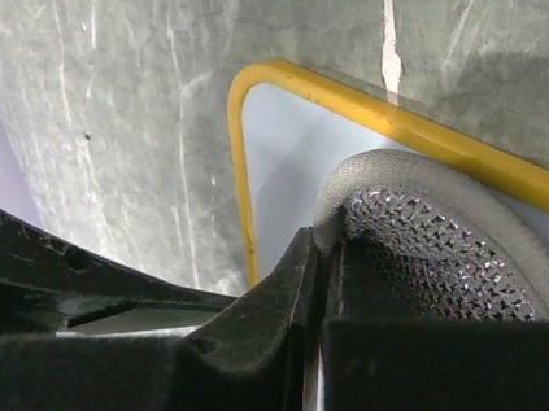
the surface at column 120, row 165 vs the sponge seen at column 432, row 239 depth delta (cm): 20.4
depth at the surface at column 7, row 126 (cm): 54.9
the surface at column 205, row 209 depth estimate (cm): 24.3
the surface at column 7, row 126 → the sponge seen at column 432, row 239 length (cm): 52.1
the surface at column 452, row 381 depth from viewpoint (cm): 3.1
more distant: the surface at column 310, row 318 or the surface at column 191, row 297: surface at column 191, row 297
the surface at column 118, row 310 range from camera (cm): 20.1
